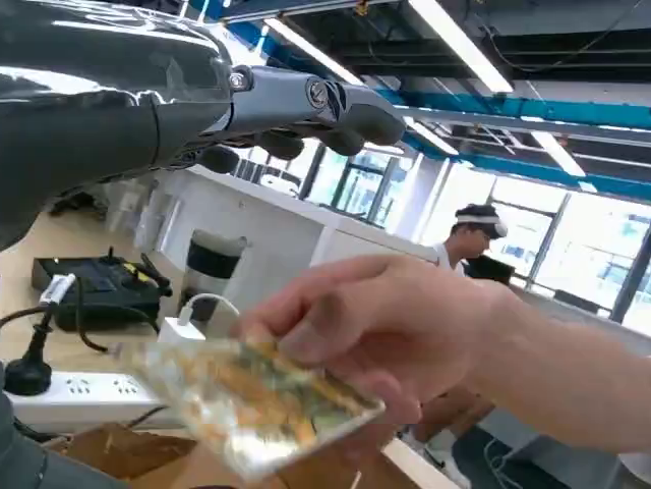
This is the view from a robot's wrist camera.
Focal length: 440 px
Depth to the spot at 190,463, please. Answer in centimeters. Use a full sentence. From the viewpoint of this photo, the spot at 190,463 is 26.6 cm away.
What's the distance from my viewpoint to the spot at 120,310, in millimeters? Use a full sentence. The estimated depth of the spot at 120,310 from the camera is 537 mm.
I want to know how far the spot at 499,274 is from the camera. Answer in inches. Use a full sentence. From the lens, the spot at 499,274 is about 92.6 in away.
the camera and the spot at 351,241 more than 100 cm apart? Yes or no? no
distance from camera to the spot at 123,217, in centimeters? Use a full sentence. Along the camera's viewing axis, the spot at 123,217 is 115.2 cm out.
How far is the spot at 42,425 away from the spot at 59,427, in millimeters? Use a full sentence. Going straight from the spot at 42,425 to the spot at 59,427 covers 13 mm.
